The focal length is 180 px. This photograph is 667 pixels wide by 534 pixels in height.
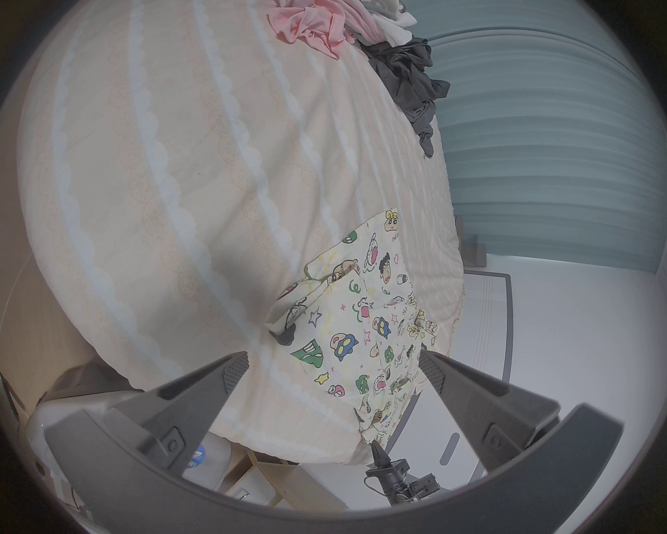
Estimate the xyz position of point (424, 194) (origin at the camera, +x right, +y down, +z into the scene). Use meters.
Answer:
(0.301, -0.238, 0.526)

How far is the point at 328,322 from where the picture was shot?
0.711 feet

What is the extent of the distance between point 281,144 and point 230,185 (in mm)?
73

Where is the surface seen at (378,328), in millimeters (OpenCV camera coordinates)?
(91, 122, 341)

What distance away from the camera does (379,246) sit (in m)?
0.31

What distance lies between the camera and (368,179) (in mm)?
277

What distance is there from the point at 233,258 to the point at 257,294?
0.132 feet

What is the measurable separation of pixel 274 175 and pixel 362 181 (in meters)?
0.16

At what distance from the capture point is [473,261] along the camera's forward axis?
48.19 inches

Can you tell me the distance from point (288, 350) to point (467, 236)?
1.86 m

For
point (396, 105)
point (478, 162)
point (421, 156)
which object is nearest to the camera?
point (396, 105)

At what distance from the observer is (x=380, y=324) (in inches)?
13.73

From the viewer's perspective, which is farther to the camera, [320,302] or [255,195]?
[320,302]

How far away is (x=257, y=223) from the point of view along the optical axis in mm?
156

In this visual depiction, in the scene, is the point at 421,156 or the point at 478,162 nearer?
the point at 421,156

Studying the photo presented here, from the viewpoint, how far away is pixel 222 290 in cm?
13.6

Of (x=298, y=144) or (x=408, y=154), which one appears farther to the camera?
(x=408, y=154)

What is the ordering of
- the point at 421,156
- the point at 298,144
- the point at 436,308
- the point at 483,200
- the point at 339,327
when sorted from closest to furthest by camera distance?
the point at 298,144, the point at 339,327, the point at 421,156, the point at 436,308, the point at 483,200

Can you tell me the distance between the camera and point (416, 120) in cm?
41.5

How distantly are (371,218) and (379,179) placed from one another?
0.08 metres

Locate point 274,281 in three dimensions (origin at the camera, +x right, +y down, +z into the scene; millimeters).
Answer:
(-57, 15, 173)

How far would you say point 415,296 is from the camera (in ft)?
1.57

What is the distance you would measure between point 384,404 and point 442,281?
20.18 inches
